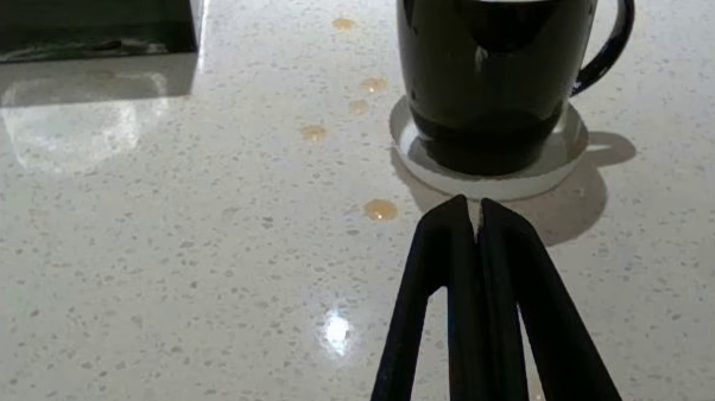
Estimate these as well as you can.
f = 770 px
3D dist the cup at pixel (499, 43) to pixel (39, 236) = 8.8 inches
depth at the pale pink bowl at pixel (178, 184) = not in frame
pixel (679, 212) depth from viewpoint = 14.5 inches
